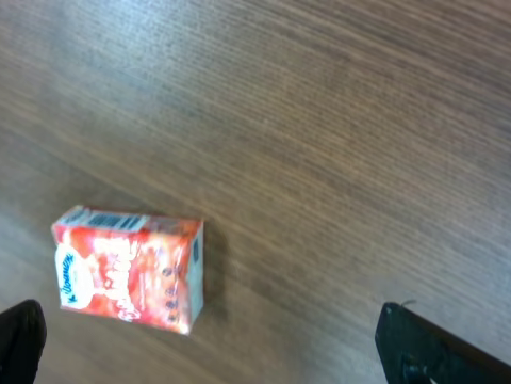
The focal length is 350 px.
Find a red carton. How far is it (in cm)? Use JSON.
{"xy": [129, 266], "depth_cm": 16.1}
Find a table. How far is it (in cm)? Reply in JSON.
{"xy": [384, 127], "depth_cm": 14.5}
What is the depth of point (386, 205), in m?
0.153
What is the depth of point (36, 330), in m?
0.091
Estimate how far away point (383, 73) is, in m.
0.140
